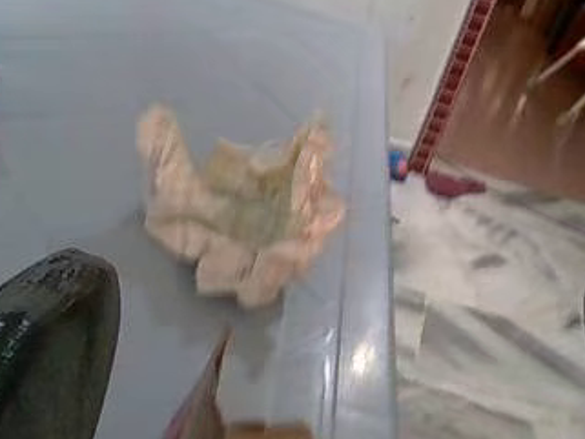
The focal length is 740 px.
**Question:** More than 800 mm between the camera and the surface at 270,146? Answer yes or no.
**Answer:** No

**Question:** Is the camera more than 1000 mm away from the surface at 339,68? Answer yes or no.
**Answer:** No

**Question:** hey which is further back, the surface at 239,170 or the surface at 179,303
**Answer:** The surface at 239,170

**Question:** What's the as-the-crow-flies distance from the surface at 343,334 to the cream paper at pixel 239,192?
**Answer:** Around 86 mm

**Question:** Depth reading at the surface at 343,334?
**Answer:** Around 336 mm

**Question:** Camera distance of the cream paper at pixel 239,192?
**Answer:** Around 362 mm

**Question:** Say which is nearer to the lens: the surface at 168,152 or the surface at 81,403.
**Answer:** The surface at 81,403

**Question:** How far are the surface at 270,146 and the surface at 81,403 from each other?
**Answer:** Around 316 mm

